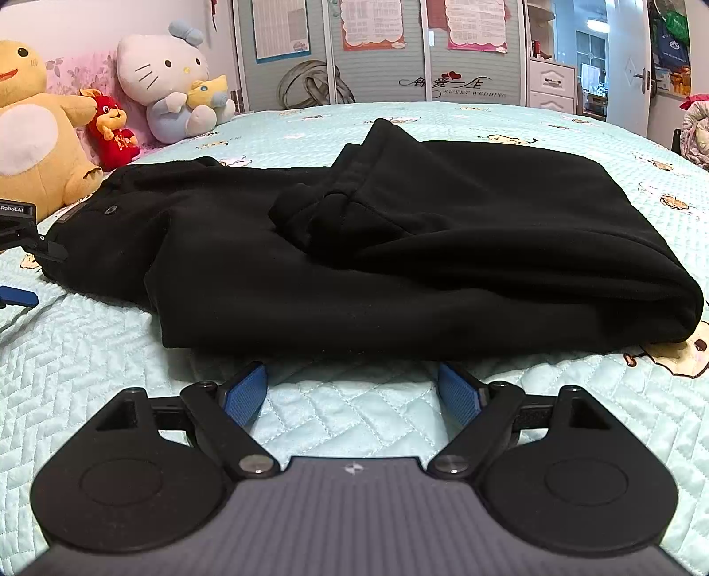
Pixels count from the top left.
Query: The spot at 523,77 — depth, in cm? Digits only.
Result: 166.3
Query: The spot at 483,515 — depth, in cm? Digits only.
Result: 4.2
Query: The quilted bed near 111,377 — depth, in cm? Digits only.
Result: 14.3
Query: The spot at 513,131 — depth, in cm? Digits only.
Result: 61.2
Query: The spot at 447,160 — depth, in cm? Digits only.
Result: 24.1
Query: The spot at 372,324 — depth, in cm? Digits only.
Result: 13.9
